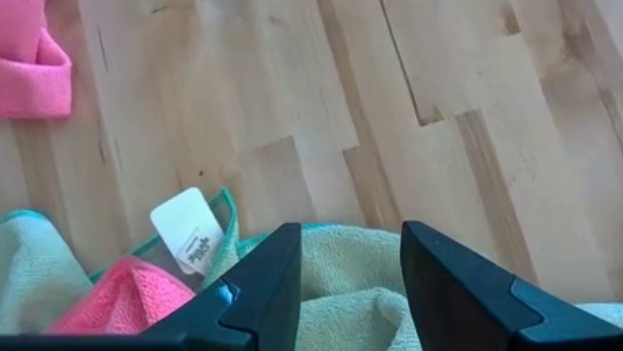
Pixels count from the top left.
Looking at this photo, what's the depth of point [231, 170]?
About 12.7 inches.
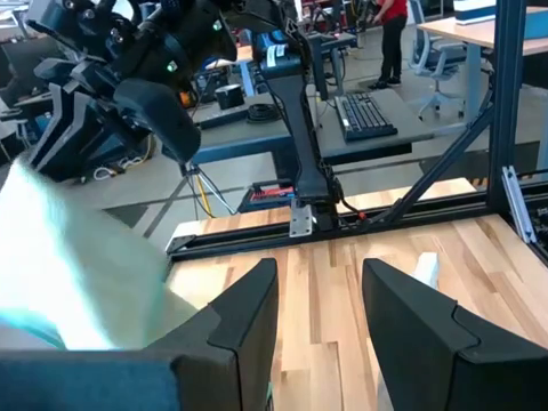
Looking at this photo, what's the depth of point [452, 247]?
About 27.9 inches.
